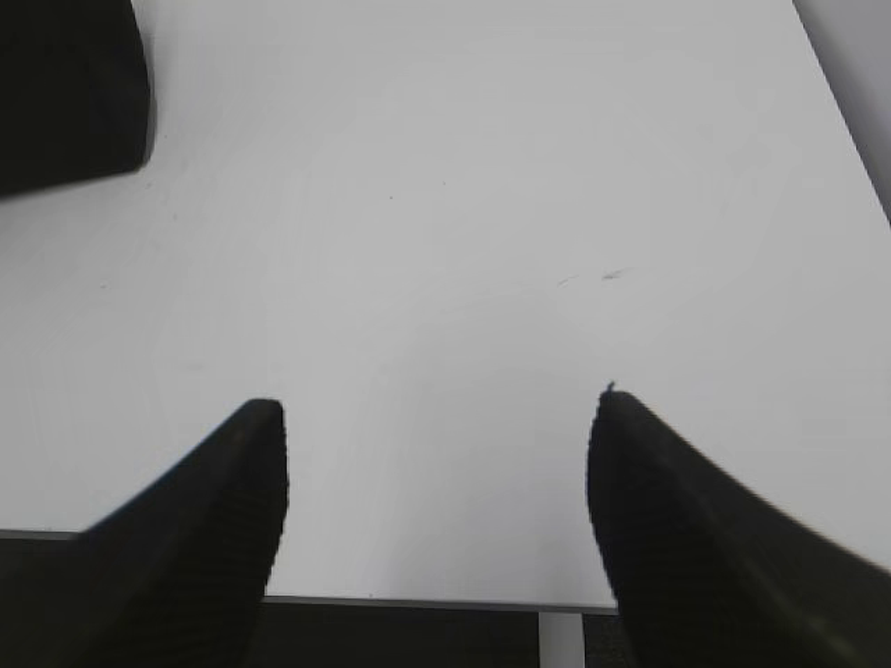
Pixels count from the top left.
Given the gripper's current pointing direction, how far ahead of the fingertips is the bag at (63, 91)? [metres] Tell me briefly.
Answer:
Approx. 0.308 m.
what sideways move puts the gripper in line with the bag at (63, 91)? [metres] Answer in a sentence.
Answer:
I'd say 0.206 m left.
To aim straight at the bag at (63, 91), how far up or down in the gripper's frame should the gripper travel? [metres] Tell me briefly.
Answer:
Around 0.025 m up, I think.
